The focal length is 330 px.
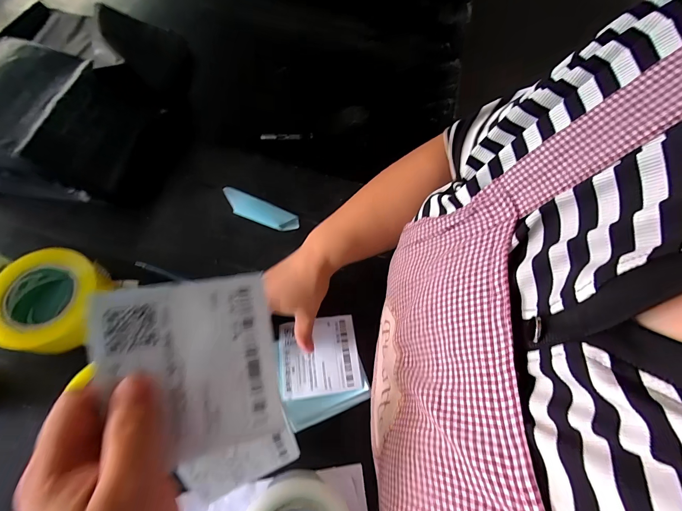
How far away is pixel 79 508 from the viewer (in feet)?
0.512

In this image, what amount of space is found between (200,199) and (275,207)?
0.398ft

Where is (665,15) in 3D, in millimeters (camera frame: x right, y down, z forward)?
(184, -136, 185)

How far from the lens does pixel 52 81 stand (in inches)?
20.33

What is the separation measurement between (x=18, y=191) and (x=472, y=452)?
2.325 ft

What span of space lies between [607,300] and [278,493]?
0.350 meters

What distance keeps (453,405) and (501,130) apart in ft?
0.693

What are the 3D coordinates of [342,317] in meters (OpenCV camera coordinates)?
(0.002, 0.087, 0.459)

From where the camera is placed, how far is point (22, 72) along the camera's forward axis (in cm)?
49.5

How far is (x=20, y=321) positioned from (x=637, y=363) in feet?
1.888

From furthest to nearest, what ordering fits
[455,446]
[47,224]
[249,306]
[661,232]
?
[47,224] → [249,306] → [455,446] → [661,232]

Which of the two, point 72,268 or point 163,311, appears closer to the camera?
point 163,311

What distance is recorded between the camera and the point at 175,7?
2.722ft

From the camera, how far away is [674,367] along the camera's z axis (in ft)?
0.438

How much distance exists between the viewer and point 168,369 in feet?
0.664

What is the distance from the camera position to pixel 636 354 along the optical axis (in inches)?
5.60

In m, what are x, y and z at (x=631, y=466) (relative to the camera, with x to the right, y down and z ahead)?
(0.114, 0.083, 0.128)

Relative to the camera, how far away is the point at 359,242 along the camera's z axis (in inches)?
15.28

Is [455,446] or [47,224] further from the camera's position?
[47,224]

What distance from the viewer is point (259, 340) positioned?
0.222 meters

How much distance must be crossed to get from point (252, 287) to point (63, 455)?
0.128 meters

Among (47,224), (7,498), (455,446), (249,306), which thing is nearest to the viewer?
(455,446)
